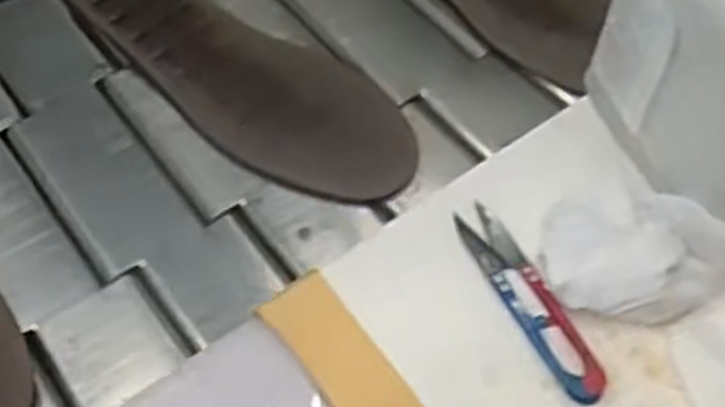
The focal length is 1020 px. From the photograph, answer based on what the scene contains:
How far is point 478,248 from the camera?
47.2 centimetres

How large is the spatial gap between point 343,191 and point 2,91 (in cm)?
21.9

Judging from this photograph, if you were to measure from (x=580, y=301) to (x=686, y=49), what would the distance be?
0.115 metres

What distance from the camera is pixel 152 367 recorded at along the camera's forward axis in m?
0.499

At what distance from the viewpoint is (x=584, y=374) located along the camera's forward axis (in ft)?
1.430

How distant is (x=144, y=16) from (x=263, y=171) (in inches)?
5.39

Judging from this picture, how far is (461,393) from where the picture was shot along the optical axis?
1.418 ft

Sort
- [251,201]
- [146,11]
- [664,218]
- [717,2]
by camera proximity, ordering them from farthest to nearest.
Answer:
[146,11]
[251,201]
[664,218]
[717,2]

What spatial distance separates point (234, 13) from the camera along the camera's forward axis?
64.2 centimetres

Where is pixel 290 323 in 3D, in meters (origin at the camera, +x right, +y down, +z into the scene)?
(-0.032, 0.053, 0.452)

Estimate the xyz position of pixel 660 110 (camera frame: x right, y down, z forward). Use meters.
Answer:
(0.134, -0.042, 0.469)

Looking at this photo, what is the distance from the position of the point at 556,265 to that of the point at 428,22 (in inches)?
9.05

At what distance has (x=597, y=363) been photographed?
43.7cm

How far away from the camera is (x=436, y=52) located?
621mm

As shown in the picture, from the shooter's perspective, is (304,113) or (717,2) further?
(304,113)

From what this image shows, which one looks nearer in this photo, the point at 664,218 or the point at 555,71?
the point at 664,218

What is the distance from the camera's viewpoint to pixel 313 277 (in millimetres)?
466

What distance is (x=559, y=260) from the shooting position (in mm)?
454

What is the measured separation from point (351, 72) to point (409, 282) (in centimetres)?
17.2

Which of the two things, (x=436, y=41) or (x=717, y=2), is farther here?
(x=436, y=41)

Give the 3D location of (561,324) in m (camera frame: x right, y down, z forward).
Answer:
(0.086, 0.052, 0.450)

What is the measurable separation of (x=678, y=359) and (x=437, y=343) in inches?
4.02

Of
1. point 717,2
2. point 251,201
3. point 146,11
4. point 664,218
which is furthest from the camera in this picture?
point 146,11
